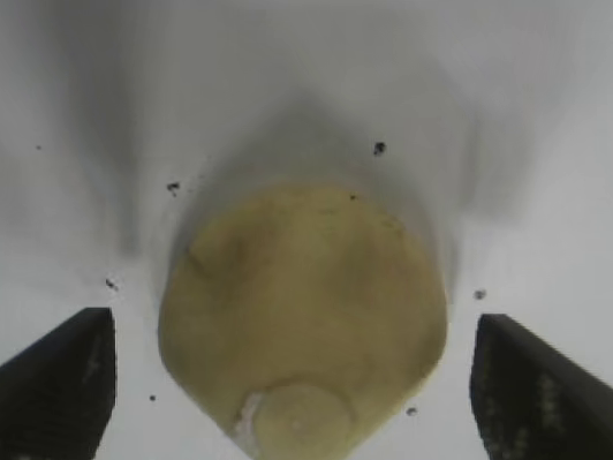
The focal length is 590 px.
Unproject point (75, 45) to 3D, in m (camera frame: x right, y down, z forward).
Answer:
(-0.050, -0.040, 0.127)

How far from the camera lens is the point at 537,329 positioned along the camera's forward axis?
147 millimetres

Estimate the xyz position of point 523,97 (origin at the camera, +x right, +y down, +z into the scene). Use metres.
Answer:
(0.048, -0.029, 0.131)

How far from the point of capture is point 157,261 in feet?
0.46

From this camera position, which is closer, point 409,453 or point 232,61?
point 232,61

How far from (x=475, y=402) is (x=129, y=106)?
3.82 inches

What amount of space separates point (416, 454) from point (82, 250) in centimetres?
9.9

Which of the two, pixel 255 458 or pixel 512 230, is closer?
pixel 255 458

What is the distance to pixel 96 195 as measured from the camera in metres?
0.14

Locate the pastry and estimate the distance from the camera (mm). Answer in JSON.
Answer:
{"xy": [302, 329], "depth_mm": 107}

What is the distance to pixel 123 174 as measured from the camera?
0.443 feet

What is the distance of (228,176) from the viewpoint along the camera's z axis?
13.5 cm

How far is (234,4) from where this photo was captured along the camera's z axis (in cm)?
12.5

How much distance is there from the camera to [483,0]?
0.13 metres

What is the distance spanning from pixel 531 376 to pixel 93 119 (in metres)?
0.10

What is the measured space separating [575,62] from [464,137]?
1.10 inches

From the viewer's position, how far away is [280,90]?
130mm
